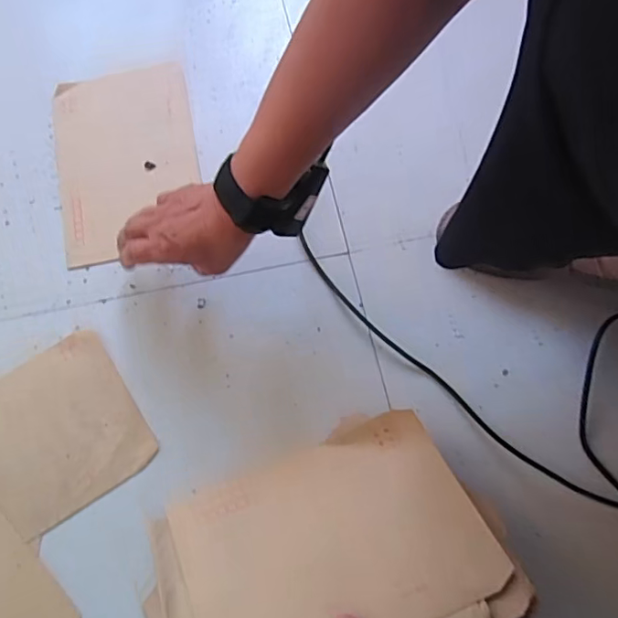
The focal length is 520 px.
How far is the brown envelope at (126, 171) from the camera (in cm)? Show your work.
Opposite edges: (90, 80), (116, 261)
True size ≈ 20.6 cm
Apparent size = √((116 - 90)² + (261 - 80)²) = 183 px
Depth = focal length × true size / apparent size = 520 × 20.6 / 183 = 58.5 cm
